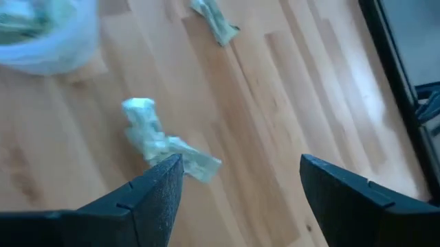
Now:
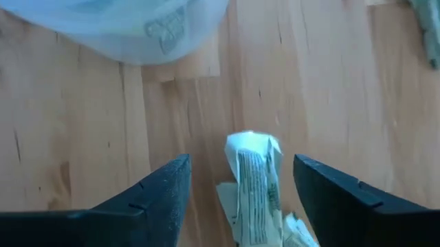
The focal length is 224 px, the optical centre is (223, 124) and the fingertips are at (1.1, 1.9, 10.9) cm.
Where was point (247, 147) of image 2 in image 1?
[134, 105]
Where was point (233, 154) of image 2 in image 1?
[127, 110]
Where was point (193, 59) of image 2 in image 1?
[87, 65]
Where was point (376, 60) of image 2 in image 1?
[193, 48]
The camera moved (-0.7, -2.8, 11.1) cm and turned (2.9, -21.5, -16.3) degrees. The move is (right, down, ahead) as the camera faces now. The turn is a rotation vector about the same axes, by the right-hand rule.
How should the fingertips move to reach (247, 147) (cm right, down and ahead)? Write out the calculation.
In image 1: (134, 105)
Lens distortion: small
Corrected for the turn = (134, 105) rotated by (-2.9, 21.5, 16.3) degrees = (228, 106)
Parallax in y = 106 - 147 = -41 px
Pixels from centre = 106 - 124 = -18 px
Depth = (focal length · move down - pixels from centre · move ahead) / parallax = (224 · (-2.8) - (-18) · 11.1) / (-41) = (-627.2 - (-199.8)) / (-41) = -427.4 / (-41) = 10.4 cm
Right of the camera = (x - centre x) · depth / focal length = (247 - 223) · 10.4 / 224 = 1.1 cm
Down from the camera = (y - centre y) · depth / focal length = (147 - 124) · 10.4 / 224 = 1.1 cm
Offset = (right, down, depth) - fingertips = (1.1, 1.1, 10.4) - (1.1, 1.9, 10.9) = (0.0, -0.8, -0.5) cm
Is that point where the fingertips would close? yes
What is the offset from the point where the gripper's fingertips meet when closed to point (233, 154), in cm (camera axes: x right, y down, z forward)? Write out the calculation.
In image 1: (127, 110)
Lens distortion: small
Corrected for the turn = (127, 110) rotated by (-2.9, 21.5, 16.3) degrees = (221, 109)
Parallax in y = 109 - 154 = -45 px
Pixels from centre = 109 - 124 = -15 px
Depth = (focal length · move down - pixels from centre · move ahead) / parallax = (224 · (-2.8) - (-15) · 11.1) / (-45) = (-627.2 - (-166.5)) / (-45) = -460.7 / (-45) = 10.2 cm
Right of the camera = (x - centre x) · depth / focal length = (233 - 223) · 10.2 / 224 = 0.5 cm
Down from the camera = (y - centre y) · depth / focal length = (154 - 124) · 10.2 / 224 = 1.4 cm
Offset = (right, down, depth) - fingertips = (0.5, 1.4, 10.2) - (1.1, 1.9, 10.9) = (-0.6, -0.5, -0.7) cm
Is that point where the fingertips would close? yes
